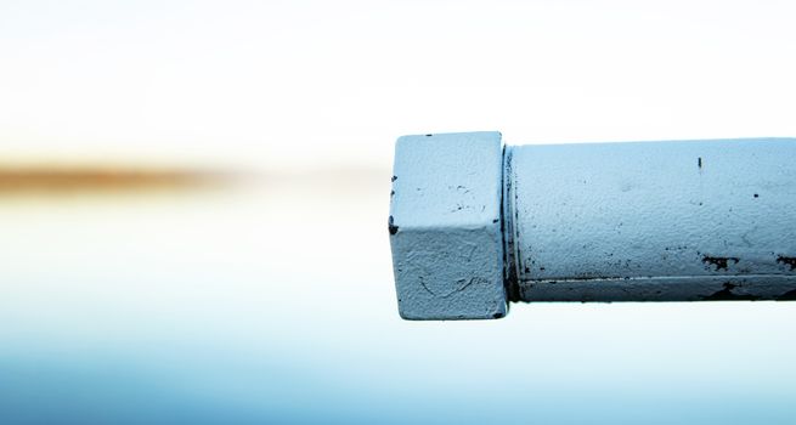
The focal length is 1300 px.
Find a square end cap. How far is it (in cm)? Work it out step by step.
Pixel: (447, 225)
Opposite edges: (447, 135), (450, 317)
Span in the image = sqrt((450 - 447)^2 + (317 - 135)^2) = 182 px
Real span: about 5.8 cm
Distance = focal length * real span / span in the image = 1300 * 5.8 / 182 = 41.4 cm
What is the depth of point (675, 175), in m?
0.391
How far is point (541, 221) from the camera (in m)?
0.392
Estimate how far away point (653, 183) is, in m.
0.390
